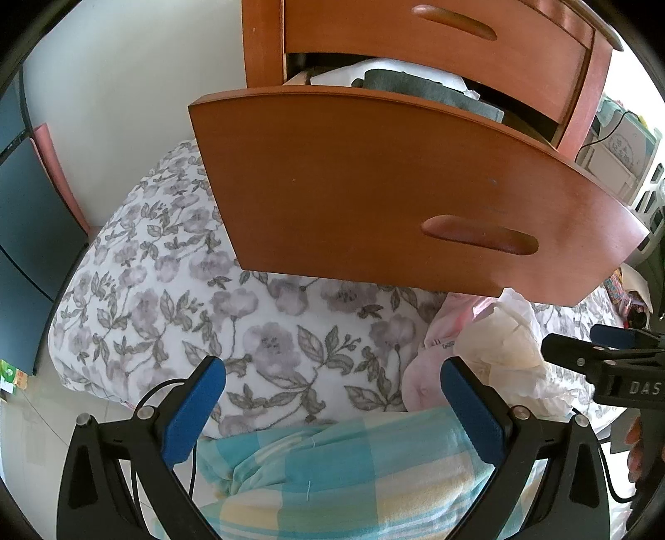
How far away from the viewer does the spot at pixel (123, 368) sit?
about 26.0 centimeters
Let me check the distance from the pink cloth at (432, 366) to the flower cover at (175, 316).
about 34.0 centimeters
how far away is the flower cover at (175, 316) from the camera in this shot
about 31.3 centimeters
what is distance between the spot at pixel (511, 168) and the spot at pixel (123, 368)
about 46.7 centimeters
